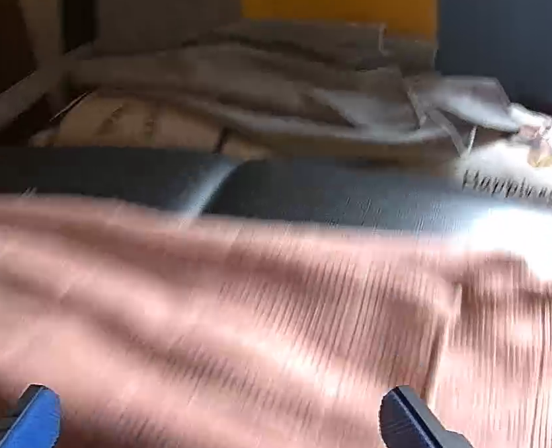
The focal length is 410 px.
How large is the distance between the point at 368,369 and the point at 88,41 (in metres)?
0.894

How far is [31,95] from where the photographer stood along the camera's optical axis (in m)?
0.672

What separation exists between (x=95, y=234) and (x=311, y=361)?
0.141 meters

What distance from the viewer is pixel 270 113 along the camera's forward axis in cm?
57.7

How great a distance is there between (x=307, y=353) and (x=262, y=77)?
517 millimetres

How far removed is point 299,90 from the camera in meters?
0.581

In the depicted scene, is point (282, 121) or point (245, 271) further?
point (282, 121)

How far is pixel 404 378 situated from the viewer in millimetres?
161

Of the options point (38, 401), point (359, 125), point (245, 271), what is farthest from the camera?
point (359, 125)

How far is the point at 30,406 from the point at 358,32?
70.6 centimetres

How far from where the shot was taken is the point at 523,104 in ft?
2.031

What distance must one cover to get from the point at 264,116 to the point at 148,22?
0.368 m

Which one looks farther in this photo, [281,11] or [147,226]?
[281,11]

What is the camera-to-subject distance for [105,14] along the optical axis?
0.726 metres

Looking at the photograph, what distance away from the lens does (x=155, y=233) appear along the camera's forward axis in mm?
216

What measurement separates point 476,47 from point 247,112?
0.433m

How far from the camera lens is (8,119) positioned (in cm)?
61.7

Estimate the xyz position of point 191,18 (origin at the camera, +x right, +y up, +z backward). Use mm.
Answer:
(-145, 394, -698)

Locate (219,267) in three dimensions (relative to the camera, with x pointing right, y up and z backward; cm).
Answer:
(-2.9, -2.2, -20.5)

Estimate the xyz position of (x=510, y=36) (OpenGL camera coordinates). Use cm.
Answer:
(42.7, 33.7, -58.4)

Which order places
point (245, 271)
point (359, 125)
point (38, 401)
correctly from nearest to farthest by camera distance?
point (38, 401) < point (245, 271) < point (359, 125)

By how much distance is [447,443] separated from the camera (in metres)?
0.076

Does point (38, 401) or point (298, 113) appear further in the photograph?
point (298, 113)
